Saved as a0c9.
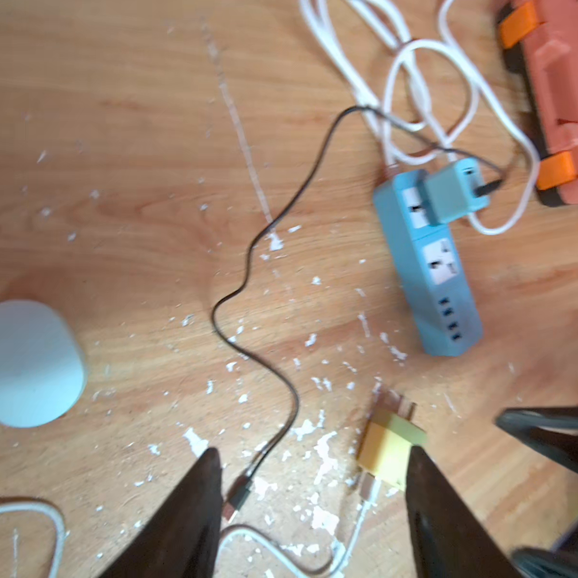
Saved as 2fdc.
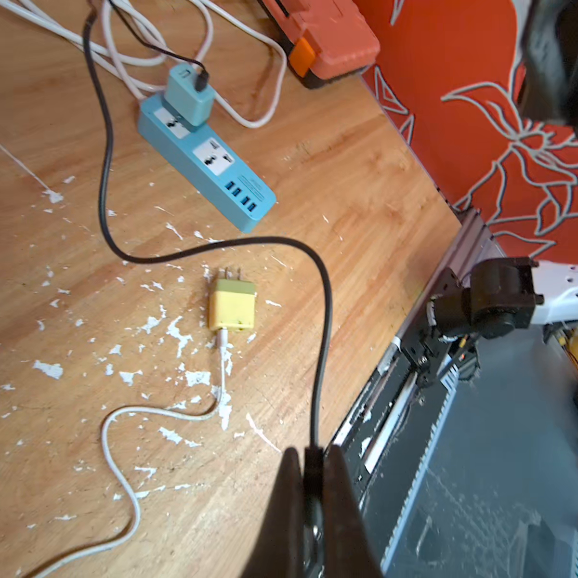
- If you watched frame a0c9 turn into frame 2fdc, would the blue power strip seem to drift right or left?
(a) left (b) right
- a
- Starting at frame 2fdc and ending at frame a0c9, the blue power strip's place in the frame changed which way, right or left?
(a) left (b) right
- b
